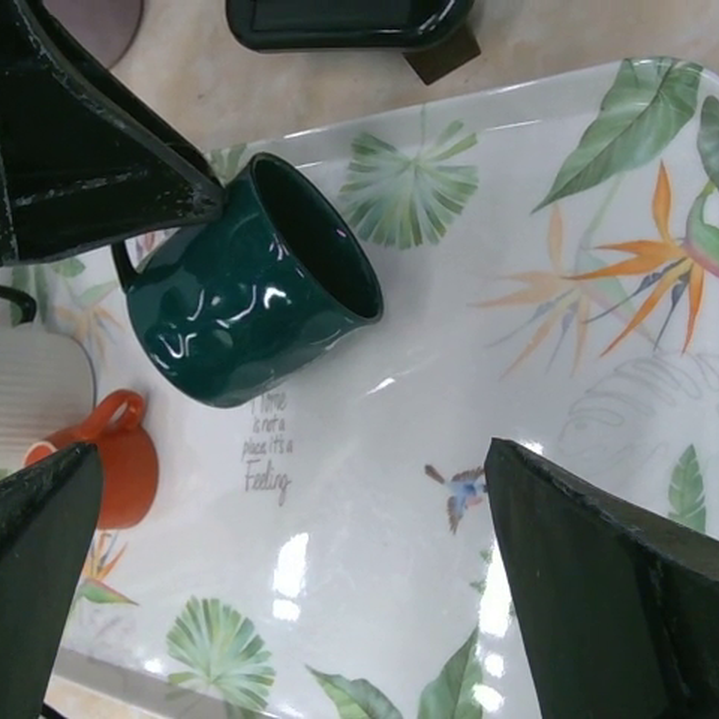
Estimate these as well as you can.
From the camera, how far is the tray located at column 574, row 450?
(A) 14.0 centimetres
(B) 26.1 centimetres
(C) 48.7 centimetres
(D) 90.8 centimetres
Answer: B
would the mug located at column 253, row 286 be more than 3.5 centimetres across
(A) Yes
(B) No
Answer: A
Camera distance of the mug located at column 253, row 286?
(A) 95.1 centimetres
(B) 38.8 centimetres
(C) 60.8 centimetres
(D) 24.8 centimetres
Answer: D
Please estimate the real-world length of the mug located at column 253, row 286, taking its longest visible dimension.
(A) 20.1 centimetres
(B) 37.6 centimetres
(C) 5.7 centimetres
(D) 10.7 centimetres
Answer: D
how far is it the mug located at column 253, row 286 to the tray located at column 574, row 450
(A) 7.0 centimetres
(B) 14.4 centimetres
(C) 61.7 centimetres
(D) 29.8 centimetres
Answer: B
